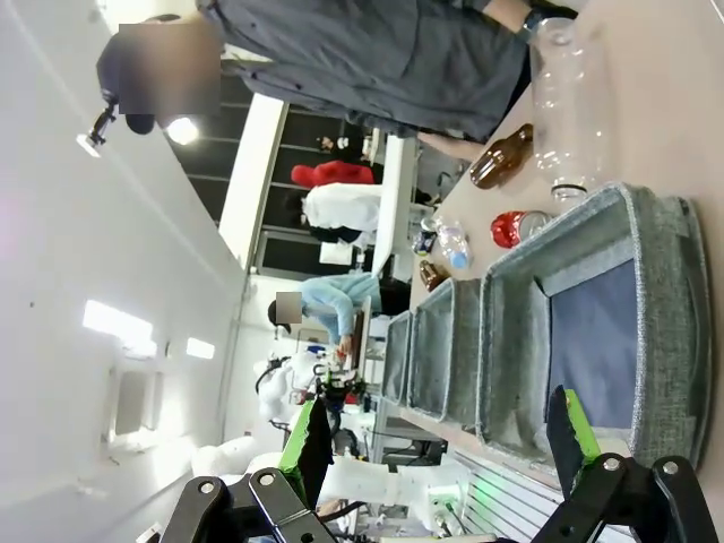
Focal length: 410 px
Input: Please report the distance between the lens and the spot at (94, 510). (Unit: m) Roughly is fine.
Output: About 2.10 meters.
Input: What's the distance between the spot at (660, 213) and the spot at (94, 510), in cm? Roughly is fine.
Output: Around 315 centimeters, point to point.
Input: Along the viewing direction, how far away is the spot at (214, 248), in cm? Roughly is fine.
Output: The depth is 476 centimeters.
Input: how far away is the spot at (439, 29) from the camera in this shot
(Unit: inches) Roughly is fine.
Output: Around 24 inches.
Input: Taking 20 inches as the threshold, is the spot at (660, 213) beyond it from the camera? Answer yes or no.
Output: No
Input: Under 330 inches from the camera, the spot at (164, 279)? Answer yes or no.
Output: Yes
